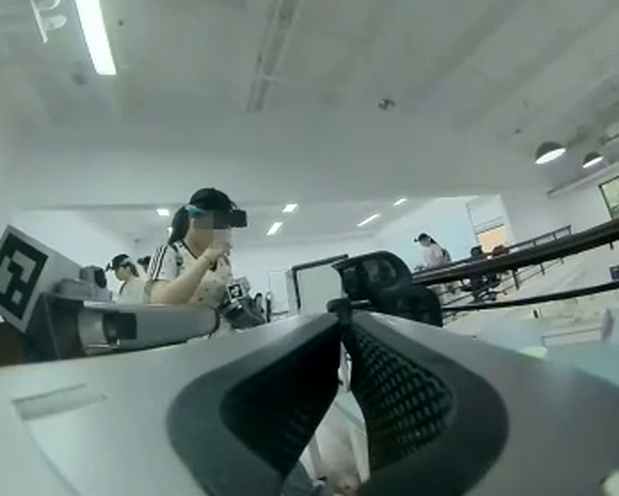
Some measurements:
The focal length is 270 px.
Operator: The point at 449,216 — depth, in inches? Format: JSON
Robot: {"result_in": 214.3}
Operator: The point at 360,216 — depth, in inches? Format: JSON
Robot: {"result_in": 213.3}
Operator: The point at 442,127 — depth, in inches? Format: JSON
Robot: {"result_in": 165.6}
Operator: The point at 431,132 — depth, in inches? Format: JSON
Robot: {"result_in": 163.2}
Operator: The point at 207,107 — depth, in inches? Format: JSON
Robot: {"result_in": 122.9}
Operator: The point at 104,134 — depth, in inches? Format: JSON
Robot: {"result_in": 106.6}
